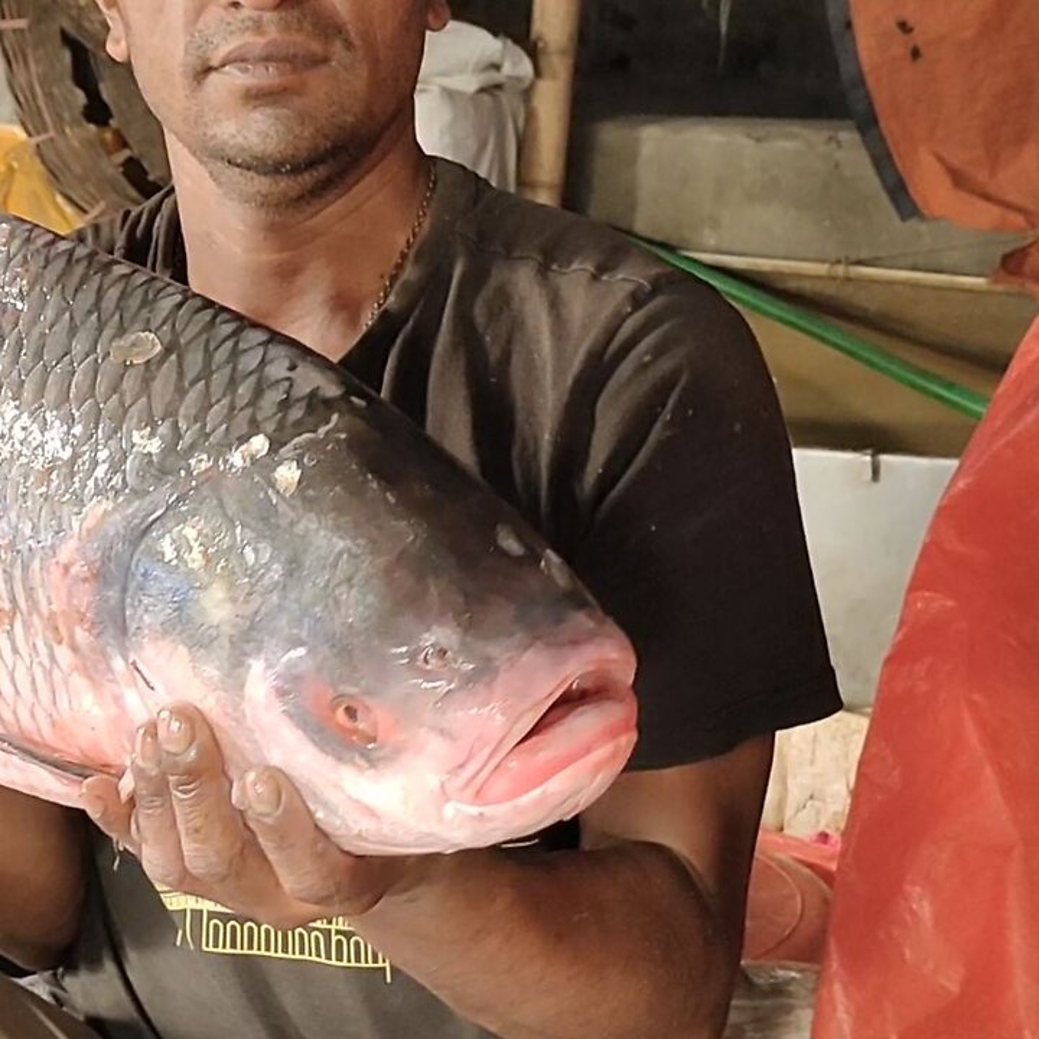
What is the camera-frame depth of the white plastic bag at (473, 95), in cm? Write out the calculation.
Edge pixels: (473, 24), (474, 172)
True size parallel to the image plane ≈ 26.9 cm
Apparent size = √((474 − 473)² + (172 − 24)²) = 148 px
Focal length ≈ 1500 px
Depth = focal length × true size / apparent size = 1500 × 26.9 / 148 = 272.6 cm
